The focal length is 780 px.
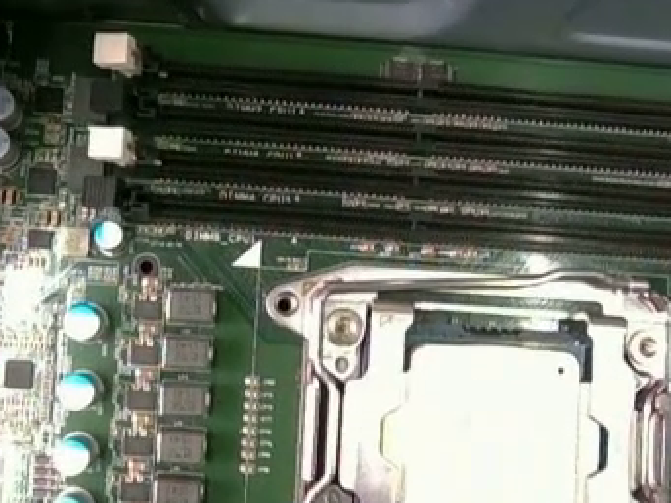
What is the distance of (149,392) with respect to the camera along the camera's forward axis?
0.552ft

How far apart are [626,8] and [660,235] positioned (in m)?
0.053

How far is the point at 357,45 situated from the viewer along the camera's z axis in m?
0.186

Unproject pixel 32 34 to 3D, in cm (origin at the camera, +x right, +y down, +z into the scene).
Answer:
(-7.0, -5.0, 17.5)

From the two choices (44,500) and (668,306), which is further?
(668,306)

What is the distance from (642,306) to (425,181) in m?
0.058

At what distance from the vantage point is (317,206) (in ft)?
0.587

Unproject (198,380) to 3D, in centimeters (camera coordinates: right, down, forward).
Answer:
(-3.0, 2.8, 16.8)

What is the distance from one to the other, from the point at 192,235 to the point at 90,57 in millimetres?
48

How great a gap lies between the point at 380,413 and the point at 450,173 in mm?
58

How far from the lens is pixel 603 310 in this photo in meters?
0.183

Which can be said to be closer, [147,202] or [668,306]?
[147,202]

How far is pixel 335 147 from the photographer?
181 millimetres

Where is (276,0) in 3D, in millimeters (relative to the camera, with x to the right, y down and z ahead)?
(-14, -56, 177)

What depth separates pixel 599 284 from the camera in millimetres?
185

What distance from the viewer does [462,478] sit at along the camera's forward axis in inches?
6.69

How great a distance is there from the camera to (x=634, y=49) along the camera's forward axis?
0.190 metres

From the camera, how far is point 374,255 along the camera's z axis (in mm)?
180

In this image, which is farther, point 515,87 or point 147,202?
point 515,87

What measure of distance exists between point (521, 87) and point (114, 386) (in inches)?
4.63
